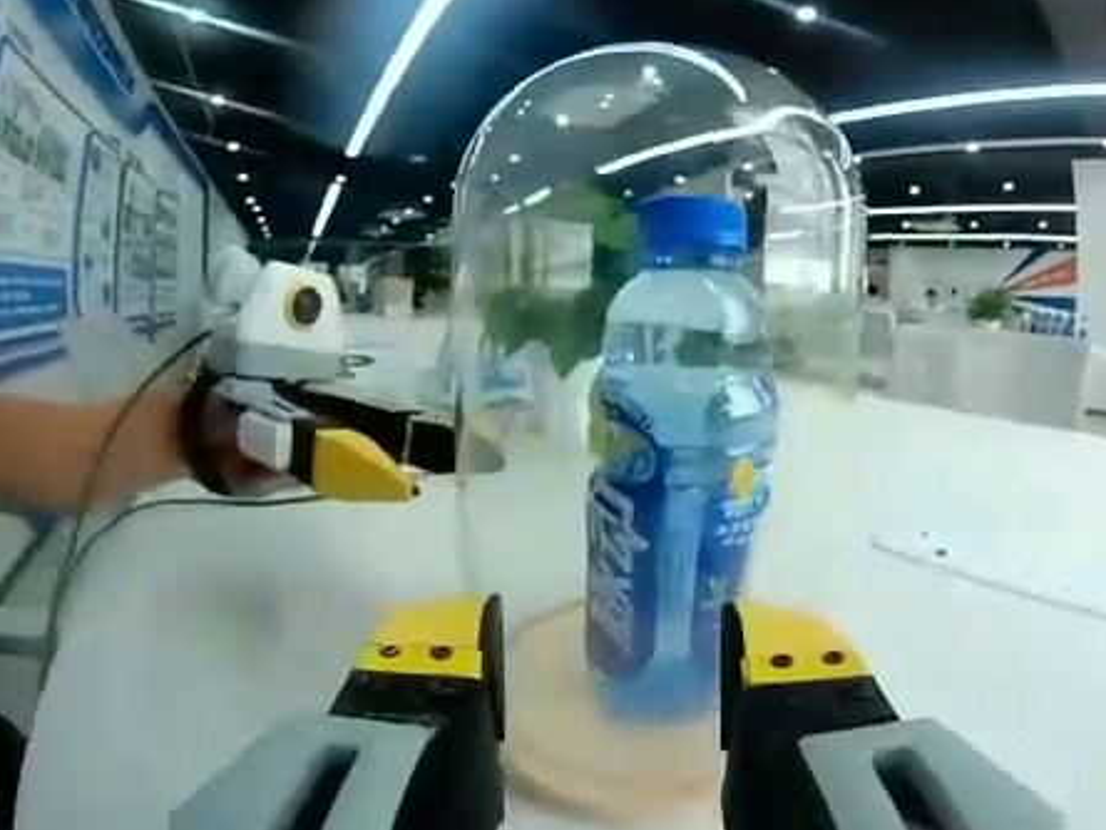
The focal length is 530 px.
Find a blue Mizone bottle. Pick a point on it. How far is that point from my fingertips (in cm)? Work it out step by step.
Where the fingertips would meet: pixel (657, 559), depth ≈ 12.8 cm
Blue Mizone bottle: pixel (684, 388), depth ≈ 16.4 cm
Ahead = object depth - fingertip depth = 16.4 - 12.8 = 3.6 cm
Right of the fingertips ≈ 1.1 cm
Down from the fingertips ≈ -4.2 cm
Distance = √(ahead² + right² + down²) = √(3.6² + 1.1² + (-4.2)²) = 5.6 cm
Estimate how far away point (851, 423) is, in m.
0.746
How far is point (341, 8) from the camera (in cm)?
245.9
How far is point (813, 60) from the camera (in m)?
3.102
